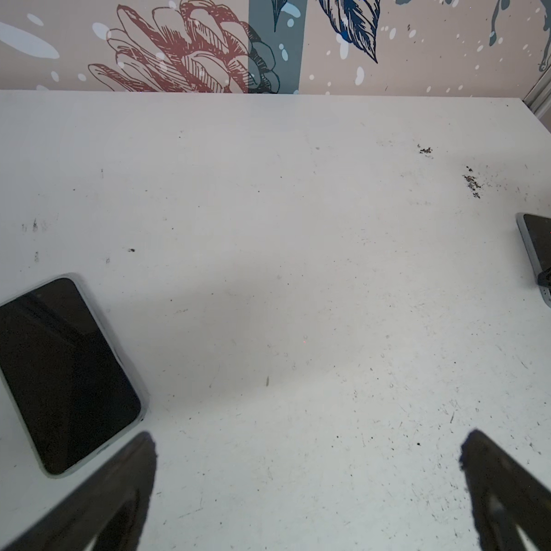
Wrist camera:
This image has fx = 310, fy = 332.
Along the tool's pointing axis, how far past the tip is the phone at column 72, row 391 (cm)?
Approximately 12.2 cm
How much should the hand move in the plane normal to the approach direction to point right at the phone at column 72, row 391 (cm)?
Left 18.7 cm and down 10.6 cm
